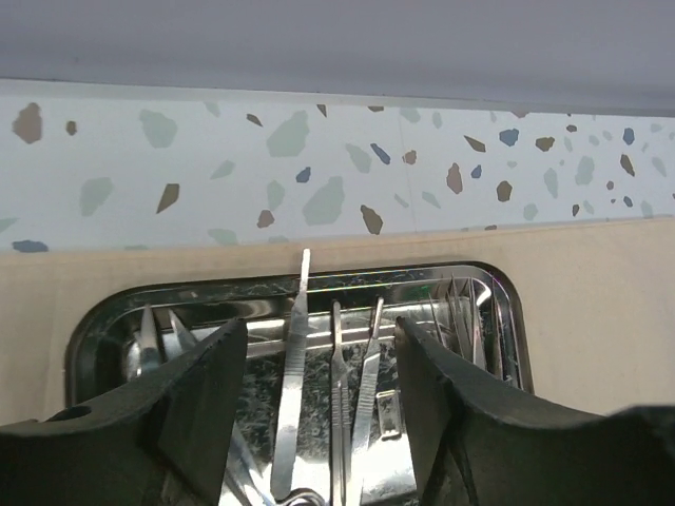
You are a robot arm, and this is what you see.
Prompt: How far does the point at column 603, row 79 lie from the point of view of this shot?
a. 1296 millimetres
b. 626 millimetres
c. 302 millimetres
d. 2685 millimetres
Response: c

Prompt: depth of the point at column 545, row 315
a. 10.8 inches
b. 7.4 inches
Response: a

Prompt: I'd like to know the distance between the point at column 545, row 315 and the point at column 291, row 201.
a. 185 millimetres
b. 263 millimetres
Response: a

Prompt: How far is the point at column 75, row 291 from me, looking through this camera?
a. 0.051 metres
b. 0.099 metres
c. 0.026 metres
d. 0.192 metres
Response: d

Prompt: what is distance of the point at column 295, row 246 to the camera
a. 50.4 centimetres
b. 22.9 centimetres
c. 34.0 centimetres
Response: b

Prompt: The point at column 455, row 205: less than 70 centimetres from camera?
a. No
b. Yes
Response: b

